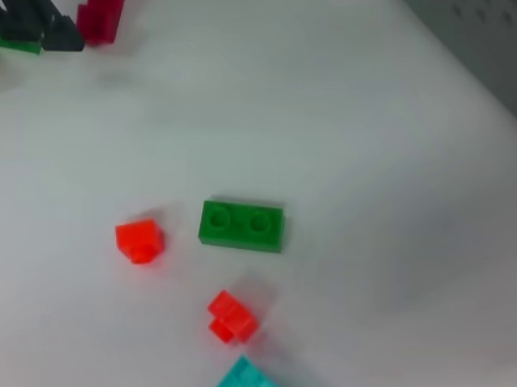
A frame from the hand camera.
Q: To get to the dark red block at (97,18) in this view, which way must the green block at (240,226) slide, left or right? Return JSON.
A: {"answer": "left"}
Q: Is the dark red block at (97,18) located up or down from the green block at (240,226), as seen in the picture? Return JSON.
A: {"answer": "up"}
Q: Does the green block at (240,226) span less than 3.6 centimeters in width? Return JSON.
A: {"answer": true}
